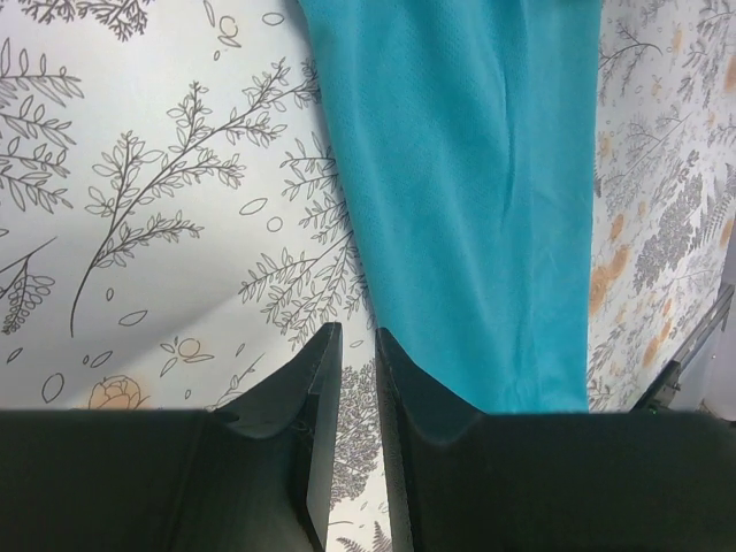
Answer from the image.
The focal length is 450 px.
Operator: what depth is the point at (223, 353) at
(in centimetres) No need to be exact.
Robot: 17
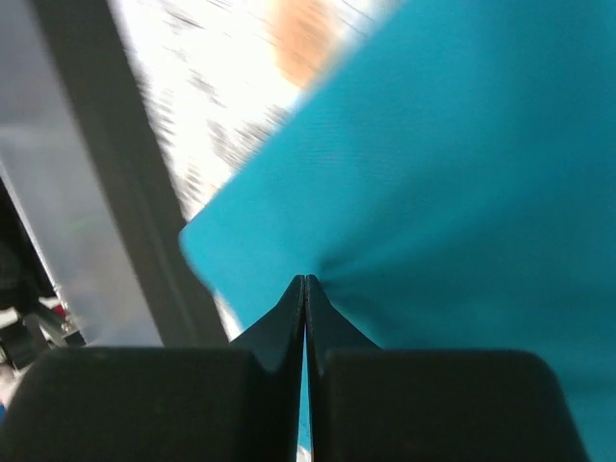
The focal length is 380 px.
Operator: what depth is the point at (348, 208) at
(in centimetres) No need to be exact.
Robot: 13
